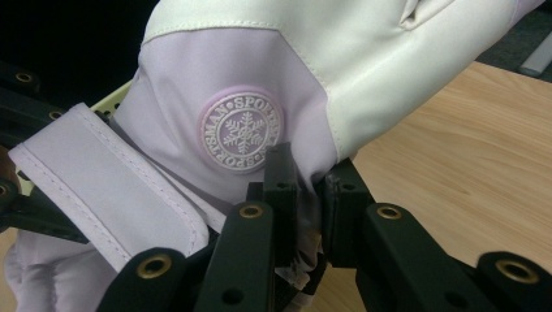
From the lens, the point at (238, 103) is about 8.1 centimeters away.
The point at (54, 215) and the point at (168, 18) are 6.7 centimeters apart.
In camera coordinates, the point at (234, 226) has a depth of 6.2 centimeters.
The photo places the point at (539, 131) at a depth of 29.6 centimeters.
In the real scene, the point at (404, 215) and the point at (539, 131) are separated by 33.7 centimeters, point to point.
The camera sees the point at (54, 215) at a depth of 8.5 centimeters.
